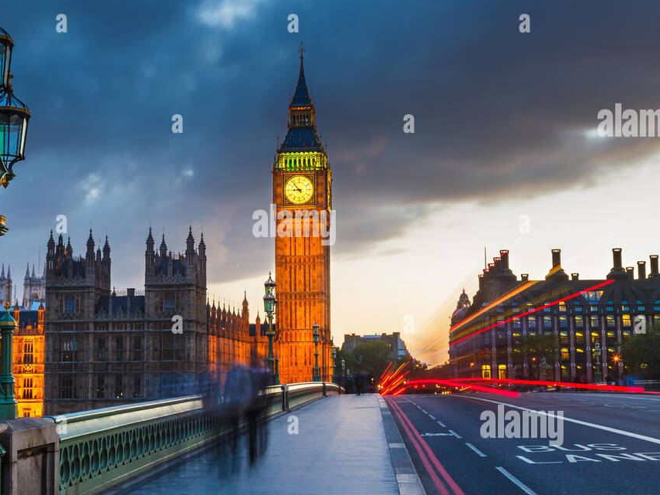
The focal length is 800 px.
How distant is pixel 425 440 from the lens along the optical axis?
21474 millimetres

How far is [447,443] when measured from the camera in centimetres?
2051

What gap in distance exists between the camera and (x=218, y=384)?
16.9 m

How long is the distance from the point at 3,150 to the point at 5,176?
1.26 feet

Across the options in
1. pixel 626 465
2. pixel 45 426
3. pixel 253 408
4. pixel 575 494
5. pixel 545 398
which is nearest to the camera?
pixel 45 426

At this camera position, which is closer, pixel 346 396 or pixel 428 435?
pixel 428 435

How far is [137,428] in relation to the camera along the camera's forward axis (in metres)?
14.1

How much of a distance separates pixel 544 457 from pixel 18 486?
1120cm

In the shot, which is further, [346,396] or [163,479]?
[346,396]

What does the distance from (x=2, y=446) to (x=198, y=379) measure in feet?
30.7

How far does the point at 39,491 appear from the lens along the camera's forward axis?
973 cm

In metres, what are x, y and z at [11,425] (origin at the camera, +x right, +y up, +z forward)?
(-3.60, -2.02, 8.82)

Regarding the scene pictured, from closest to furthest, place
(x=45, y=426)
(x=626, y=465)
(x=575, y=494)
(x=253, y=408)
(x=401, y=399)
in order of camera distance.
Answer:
(x=45, y=426) → (x=575, y=494) → (x=626, y=465) → (x=253, y=408) → (x=401, y=399)

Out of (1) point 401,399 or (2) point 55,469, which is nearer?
(2) point 55,469

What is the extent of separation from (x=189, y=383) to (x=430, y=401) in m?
32.0

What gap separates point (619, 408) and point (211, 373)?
22.6 meters

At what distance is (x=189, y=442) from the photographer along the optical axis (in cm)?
1826

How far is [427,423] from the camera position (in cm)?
2822

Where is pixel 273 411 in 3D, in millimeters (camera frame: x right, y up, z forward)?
(-2208, -6423, 30888)

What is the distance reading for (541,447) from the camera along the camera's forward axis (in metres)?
18.5

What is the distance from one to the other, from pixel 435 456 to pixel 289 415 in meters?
15.0

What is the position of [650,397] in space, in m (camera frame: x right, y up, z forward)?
(17.94, -8.42, 45.38)

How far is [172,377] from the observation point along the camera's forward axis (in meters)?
24.4
